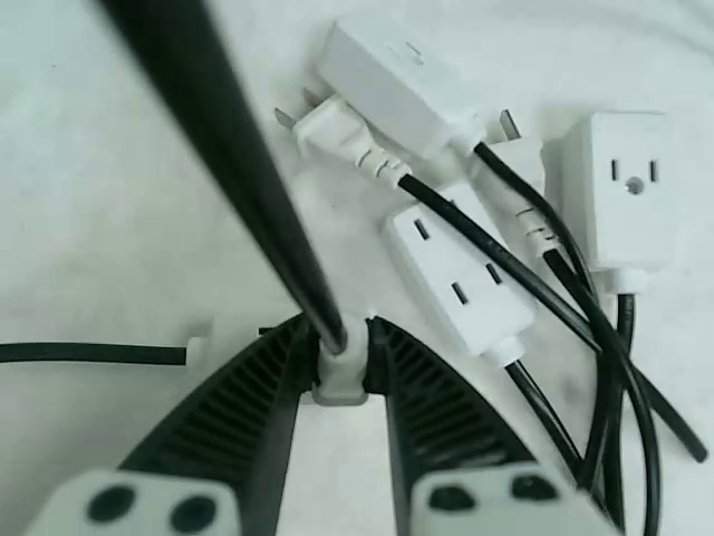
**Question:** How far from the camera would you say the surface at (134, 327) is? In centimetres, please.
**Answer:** 15.5 cm

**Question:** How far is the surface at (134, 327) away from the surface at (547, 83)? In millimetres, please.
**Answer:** 162 mm

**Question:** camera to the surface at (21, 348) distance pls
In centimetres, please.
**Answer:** 15.2 cm

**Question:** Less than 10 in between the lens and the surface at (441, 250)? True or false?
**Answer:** True

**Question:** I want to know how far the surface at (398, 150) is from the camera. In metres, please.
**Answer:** 0.162 m

